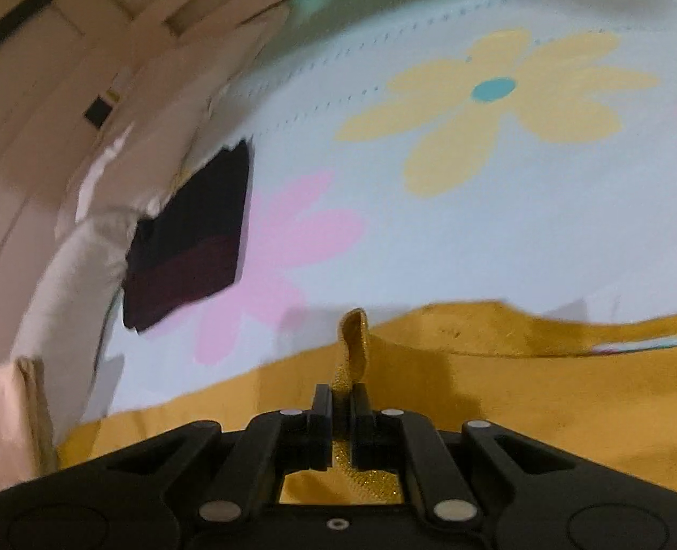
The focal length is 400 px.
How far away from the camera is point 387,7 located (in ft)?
1.791

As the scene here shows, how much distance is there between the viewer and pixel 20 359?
0.372 m

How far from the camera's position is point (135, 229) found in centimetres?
53.3

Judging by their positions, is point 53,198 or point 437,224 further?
point 53,198

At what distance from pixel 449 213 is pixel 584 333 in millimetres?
134

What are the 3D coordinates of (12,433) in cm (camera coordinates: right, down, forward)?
(-38.3, 17.3, 31.9)

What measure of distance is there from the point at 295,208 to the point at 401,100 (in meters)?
0.162

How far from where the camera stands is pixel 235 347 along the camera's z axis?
1.104 feet

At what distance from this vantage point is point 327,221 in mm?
354

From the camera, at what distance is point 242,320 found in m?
0.348

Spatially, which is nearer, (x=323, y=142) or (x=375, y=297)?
(x=375, y=297)

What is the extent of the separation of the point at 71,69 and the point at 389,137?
845mm

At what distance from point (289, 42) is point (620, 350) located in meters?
0.746

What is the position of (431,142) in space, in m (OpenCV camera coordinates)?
(0.082, -0.119, 0.334)

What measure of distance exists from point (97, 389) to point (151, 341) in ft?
0.409

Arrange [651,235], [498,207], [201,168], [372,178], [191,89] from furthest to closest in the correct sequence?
1. [191,89]
2. [201,168]
3. [372,178]
4. [498,207]
5. [651,235]

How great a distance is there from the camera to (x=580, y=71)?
0.284 meters

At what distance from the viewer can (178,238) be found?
1.510ft

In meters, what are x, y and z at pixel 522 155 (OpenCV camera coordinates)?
(0.141, -0.095, 0.275)

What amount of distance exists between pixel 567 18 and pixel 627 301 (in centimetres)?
35.5

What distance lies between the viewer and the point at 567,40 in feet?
1.025

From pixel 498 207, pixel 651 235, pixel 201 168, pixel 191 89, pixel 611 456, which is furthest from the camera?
pixel 191 89
